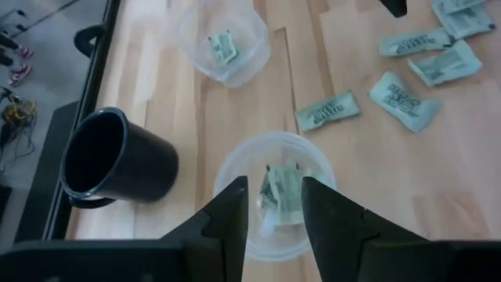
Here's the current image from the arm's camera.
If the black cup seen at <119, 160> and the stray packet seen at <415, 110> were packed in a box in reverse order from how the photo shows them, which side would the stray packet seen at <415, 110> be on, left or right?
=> left
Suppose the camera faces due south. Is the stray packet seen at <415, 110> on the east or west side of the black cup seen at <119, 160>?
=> west
